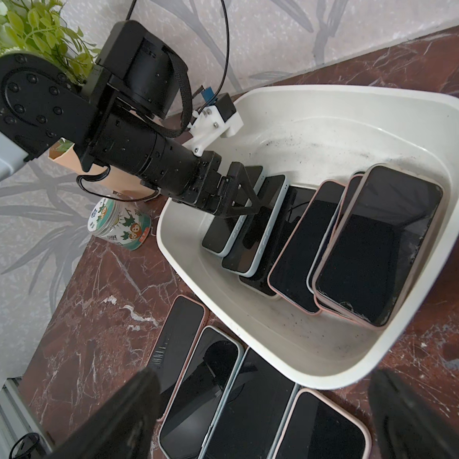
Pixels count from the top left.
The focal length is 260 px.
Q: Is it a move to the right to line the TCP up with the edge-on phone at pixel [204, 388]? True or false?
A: False
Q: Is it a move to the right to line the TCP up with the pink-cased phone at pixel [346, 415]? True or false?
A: True
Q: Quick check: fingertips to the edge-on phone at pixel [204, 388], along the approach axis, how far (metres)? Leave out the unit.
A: 0.147
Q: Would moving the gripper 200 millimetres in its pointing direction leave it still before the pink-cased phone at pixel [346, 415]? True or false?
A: False
